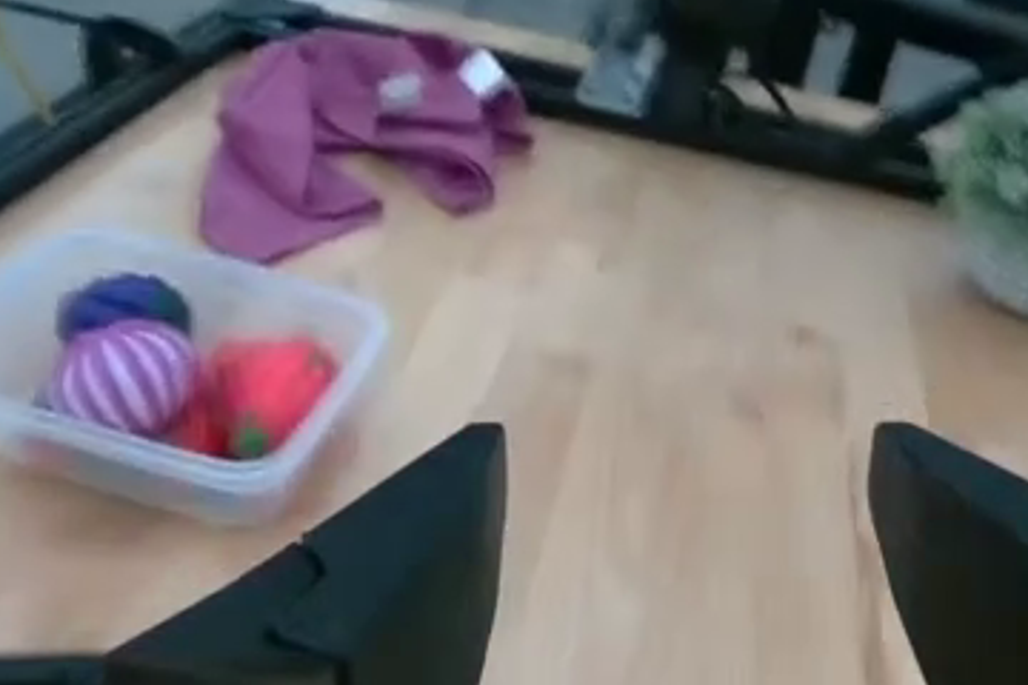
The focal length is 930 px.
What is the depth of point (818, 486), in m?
0.455
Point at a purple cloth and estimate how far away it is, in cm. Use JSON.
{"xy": [335, 92], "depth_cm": 66.2}
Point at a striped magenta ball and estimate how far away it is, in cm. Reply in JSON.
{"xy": [127, 375], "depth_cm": 35.4}
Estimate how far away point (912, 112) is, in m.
0.731
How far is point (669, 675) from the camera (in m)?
0.359
